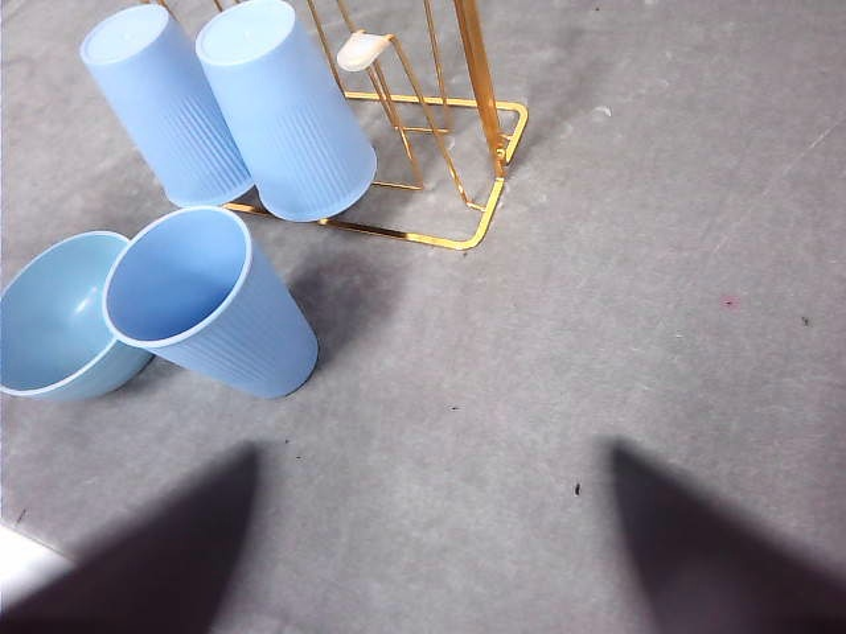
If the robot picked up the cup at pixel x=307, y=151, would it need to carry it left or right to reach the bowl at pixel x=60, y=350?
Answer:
left
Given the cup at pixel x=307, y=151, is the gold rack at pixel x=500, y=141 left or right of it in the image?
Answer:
right
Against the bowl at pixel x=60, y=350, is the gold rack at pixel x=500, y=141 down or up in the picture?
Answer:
up
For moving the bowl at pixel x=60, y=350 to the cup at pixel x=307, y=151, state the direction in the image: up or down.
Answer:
up
